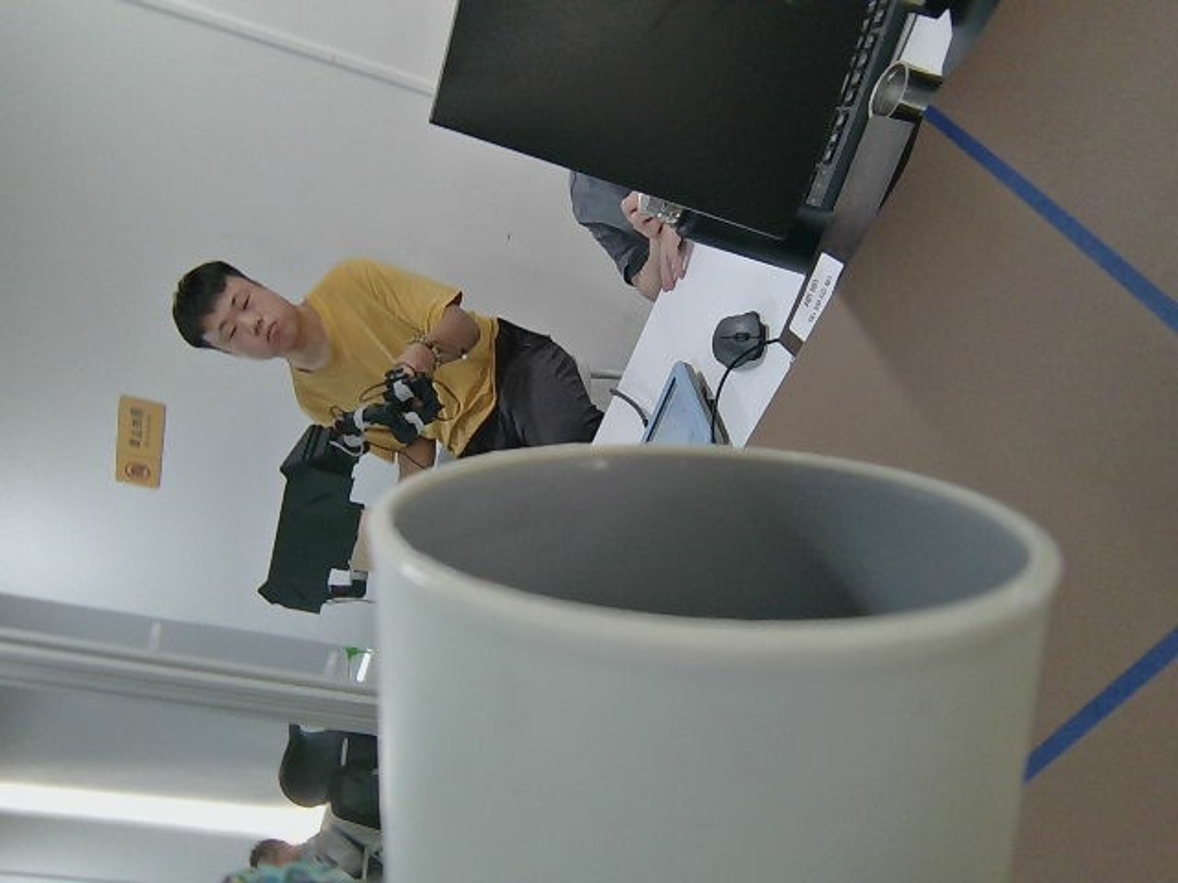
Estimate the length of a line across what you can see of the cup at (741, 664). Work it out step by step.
True size ≈ 7.3 cm
Opposite edges: (380, 664), (1039, 664)
Size in pixels = 1039 - 380 = 659 px
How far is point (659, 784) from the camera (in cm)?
7.8
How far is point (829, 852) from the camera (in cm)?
8.0
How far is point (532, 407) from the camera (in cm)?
193.7
